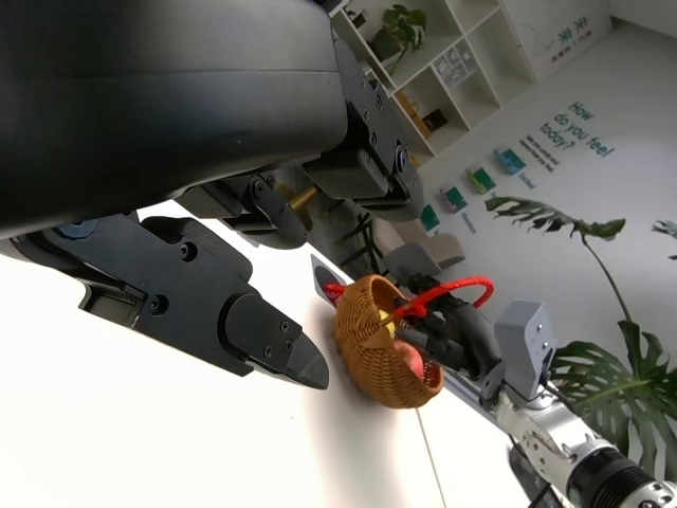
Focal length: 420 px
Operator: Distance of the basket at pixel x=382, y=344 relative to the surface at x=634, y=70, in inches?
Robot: 146.2 in
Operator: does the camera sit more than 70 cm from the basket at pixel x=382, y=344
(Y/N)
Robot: N
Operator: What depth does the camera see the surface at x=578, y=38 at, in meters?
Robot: 3.487 m
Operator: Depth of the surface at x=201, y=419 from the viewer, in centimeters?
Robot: 32.0 cm
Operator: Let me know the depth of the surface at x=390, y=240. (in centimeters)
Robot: 308.0 cm
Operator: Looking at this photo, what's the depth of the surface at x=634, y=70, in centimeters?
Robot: 314.0 cm
